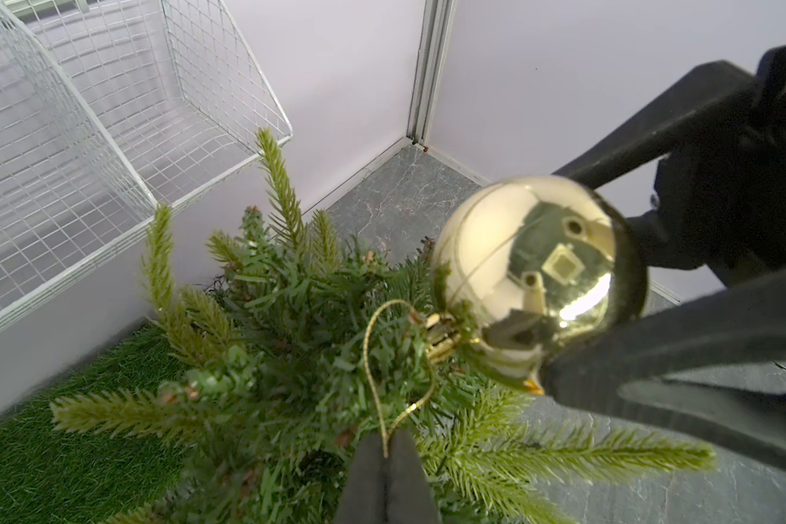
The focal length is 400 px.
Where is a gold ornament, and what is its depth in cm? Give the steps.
Pixel: (538, 257)
Edges: (474, 319), (613, 208)
Apparent span = sqrt((613 - 474)**2 + (319 - 208)**2) = 178 px
Physical span ~ 4.4 cm
Distance = focal length * physical span / apparent span = 400 * 4.4 / 178 = 9.9 cm
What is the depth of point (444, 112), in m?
0.769
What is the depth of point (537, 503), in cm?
20.8
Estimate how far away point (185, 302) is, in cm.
18.0
